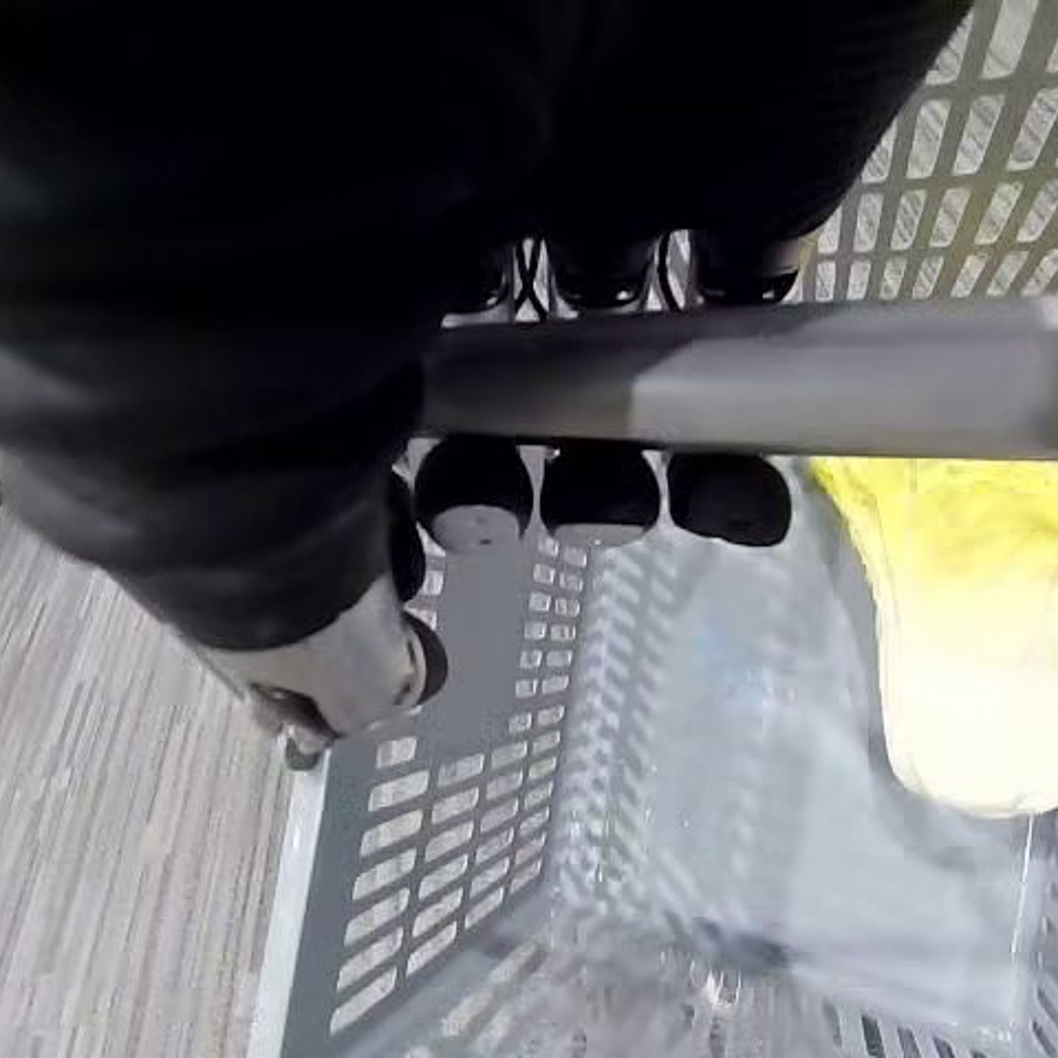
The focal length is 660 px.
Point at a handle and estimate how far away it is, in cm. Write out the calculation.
Location: (834, 375)
Edge pixels: (803, 453), (805, 305)
Apparent size = sqrt((805 - 803)^2 + (453 - 305)^2) = 148 px
Physical size ≈ 1.7 cm
Distance = focal length * physical size / apparent size = 660 * 1.7 / 148 = 7.6 cm
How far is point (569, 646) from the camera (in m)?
0.328
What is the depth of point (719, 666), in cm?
32.6
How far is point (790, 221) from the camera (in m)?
0.083
